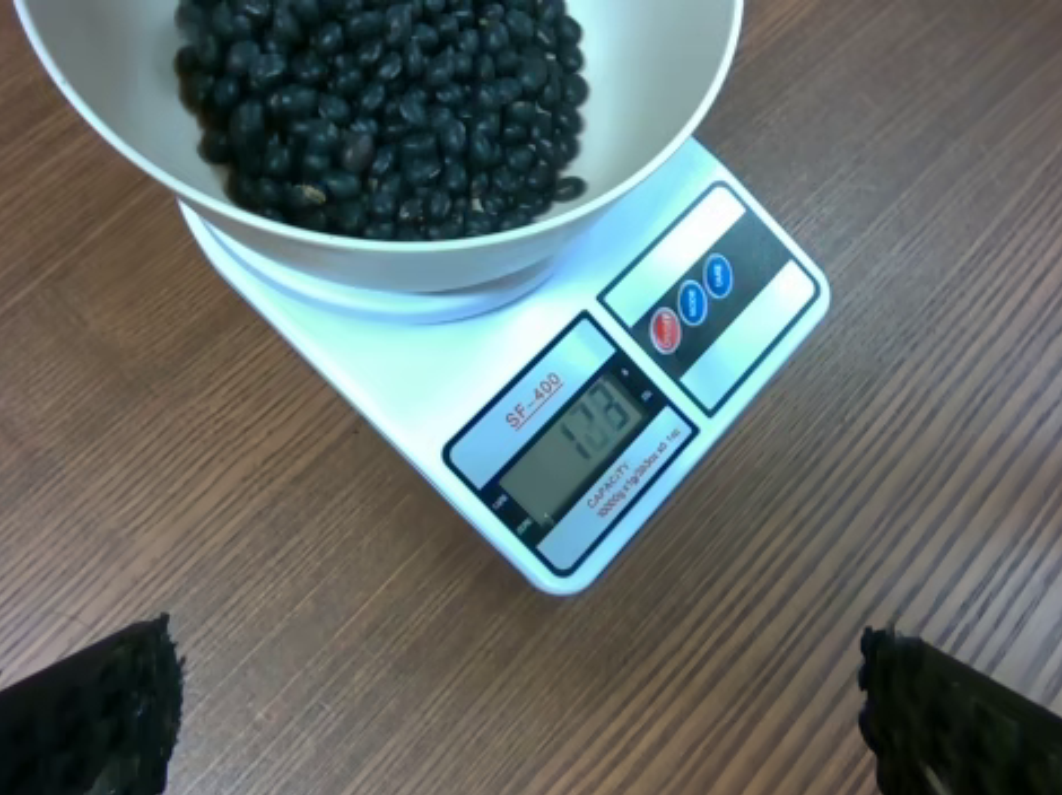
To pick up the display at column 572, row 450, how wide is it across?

Somewhere near 0.8 inches.

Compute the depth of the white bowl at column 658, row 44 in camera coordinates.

Close to 8.4 inches.

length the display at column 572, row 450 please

around 2.0 inches

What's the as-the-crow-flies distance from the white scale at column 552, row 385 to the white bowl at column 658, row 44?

I get 4.2 inches.

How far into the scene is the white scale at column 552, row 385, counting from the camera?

Depth: 9.3 inches.

